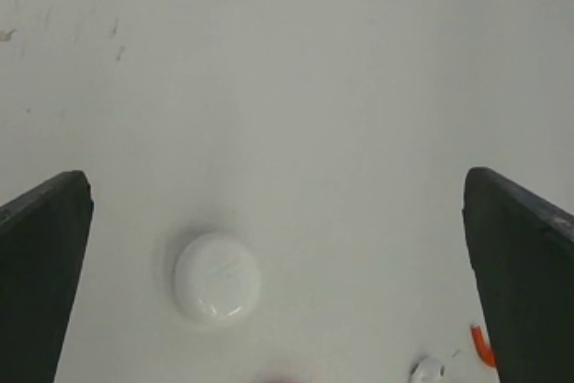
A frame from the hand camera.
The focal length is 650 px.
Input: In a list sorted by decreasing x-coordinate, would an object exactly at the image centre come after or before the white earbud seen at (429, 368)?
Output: After.
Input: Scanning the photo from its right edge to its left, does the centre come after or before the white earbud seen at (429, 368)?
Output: After.
